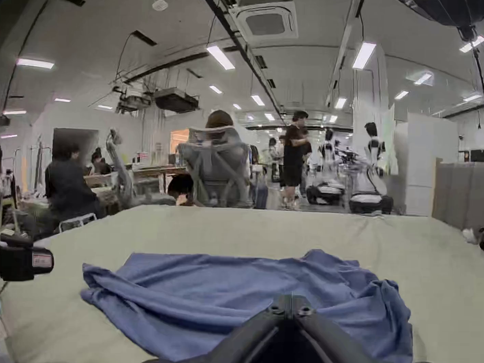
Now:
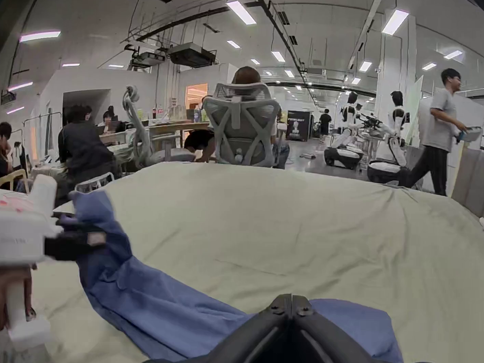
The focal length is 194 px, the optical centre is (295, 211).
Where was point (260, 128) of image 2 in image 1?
[232, 170]
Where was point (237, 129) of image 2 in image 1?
[210, 172]
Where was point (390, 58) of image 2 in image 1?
[363, 91]
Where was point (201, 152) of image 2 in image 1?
[185, 196]
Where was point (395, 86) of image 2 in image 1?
[370, 118]
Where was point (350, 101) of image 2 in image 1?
[327, 138]
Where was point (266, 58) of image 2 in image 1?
[247, 102]
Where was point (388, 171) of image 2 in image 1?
[369, 202]
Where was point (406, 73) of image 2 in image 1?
[379, 104]
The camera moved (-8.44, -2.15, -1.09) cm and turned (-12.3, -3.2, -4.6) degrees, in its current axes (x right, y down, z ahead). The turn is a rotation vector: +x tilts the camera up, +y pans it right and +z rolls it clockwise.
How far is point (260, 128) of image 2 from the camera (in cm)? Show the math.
In image 1: (232, 170)
Lens distortion: too large to triangulate
Estimated depth ≈ 122.2 cm
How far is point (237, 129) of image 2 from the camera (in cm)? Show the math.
In image 1: (210, 172)
Lens distortion: too large to triangulate
Estimated depth ≈ 119.2 cm
